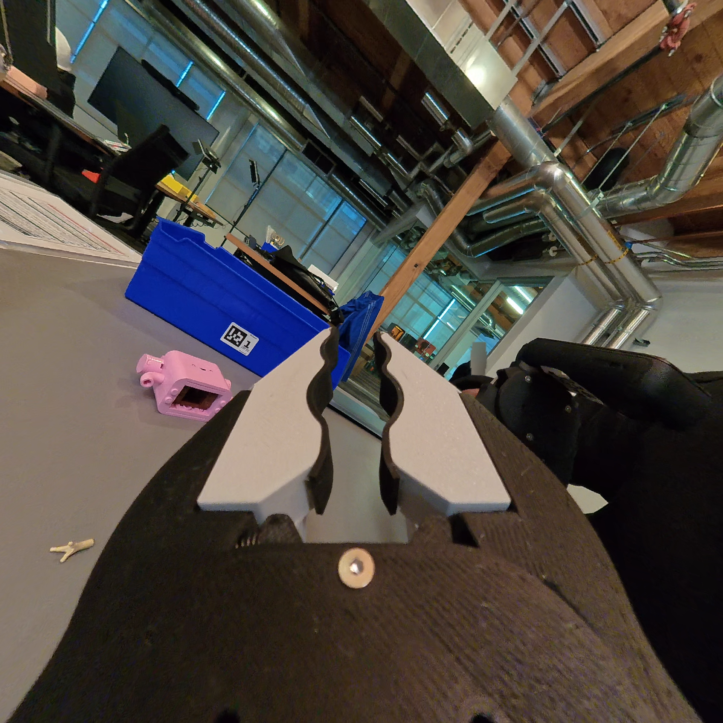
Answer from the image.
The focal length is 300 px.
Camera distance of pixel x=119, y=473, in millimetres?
169 mm.
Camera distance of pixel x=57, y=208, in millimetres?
468 mm.
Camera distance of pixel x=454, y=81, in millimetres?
2219 mm.
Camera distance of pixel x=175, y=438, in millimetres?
220 mm.
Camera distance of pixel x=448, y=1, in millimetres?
1986 mm.
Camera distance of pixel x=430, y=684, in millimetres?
39 mm.
